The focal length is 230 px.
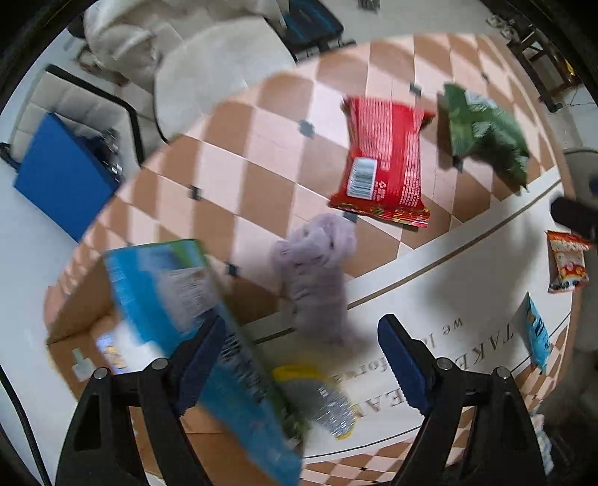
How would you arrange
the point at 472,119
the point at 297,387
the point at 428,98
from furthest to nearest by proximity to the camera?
the point at 297,387
the point at 428,98
the point at 472,119

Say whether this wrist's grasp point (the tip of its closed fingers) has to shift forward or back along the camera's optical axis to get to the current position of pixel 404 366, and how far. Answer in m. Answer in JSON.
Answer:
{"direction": "back", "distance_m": 0.059}

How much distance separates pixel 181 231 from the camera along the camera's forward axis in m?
0.205

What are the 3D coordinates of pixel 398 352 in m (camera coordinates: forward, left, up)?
(0.077, -0.039, -0.038)

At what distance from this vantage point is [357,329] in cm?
20.1

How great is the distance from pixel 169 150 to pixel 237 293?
0.531ft

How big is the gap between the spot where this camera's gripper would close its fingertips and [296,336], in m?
0.090

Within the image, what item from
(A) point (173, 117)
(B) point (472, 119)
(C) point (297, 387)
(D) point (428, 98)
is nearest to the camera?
(B) point (472, 119)

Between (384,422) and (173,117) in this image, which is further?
(173,117)

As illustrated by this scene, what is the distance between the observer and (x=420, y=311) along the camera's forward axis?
0.624 feet

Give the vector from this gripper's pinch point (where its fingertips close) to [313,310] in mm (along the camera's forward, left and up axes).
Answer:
(49, -12, -11)

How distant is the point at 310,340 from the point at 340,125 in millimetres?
196

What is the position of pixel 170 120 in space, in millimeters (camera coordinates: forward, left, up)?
(485, 354, 367)

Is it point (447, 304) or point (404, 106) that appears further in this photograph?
point (447, 304)

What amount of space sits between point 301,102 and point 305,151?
1.88 inches

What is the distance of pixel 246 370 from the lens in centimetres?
18.2

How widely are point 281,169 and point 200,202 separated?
82 mm

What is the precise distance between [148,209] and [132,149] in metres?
0.549

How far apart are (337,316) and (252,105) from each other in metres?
0.201

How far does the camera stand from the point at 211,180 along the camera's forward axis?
0.193 m

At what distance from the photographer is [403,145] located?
142 millimetres

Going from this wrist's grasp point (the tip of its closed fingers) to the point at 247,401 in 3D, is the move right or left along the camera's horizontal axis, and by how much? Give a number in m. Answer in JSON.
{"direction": "left", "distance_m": 0.043}

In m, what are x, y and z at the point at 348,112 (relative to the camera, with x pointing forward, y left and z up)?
(0.169, -0.043, 0.121)

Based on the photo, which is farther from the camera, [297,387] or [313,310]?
[297,387]

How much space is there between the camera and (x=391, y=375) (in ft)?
0.672

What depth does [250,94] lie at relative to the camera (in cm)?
17.5

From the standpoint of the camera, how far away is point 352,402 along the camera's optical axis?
8.46 inches
